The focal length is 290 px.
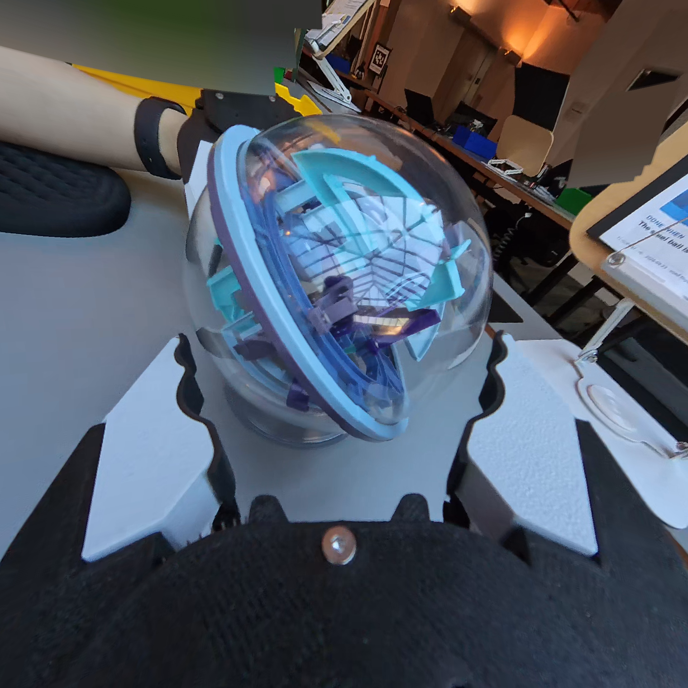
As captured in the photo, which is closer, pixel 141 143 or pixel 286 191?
pixel 286 191

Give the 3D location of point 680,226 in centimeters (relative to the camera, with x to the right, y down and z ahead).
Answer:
(29.7, -10.4, 25.5)

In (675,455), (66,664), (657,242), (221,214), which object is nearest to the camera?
(66,664)

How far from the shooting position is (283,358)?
8.4 cm

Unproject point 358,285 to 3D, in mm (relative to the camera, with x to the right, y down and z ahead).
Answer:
(5, -19, 95)

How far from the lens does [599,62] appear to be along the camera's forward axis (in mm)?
3553

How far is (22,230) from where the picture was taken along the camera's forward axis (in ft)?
0.73

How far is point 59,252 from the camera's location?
227 millimetres

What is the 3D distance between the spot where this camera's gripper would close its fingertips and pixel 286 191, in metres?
0.07

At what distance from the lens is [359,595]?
4.4 cm

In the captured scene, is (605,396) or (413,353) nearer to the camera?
(413,353)

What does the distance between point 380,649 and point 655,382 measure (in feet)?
4.22

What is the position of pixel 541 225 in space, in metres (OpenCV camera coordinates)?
(1.029, -0.614, 1.500)

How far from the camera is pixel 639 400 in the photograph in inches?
35.55

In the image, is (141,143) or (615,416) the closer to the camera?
(141,143)

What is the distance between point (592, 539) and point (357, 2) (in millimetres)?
1219

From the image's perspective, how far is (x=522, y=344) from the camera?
1.279 feet

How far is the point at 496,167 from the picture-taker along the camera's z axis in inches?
71.23

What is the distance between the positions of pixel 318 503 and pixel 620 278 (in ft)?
1.09

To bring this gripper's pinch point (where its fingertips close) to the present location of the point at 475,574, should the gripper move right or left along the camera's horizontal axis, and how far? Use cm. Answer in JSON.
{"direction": "right", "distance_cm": 2.3}

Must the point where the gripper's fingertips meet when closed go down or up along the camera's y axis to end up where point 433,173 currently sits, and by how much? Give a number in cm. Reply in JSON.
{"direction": "up", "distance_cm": 5.0}

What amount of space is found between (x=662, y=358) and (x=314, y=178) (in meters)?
1.27

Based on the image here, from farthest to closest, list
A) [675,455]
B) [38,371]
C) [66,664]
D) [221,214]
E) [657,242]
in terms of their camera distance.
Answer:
[675,455]
[657,242]
[38,371]
[221,214]
[66,664]

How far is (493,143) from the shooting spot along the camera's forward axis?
207.9cm

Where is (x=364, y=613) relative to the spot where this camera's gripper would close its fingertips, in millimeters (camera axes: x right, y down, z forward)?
(5, 53, -111)

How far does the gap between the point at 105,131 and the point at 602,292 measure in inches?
181.85

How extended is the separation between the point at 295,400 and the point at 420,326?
51mm
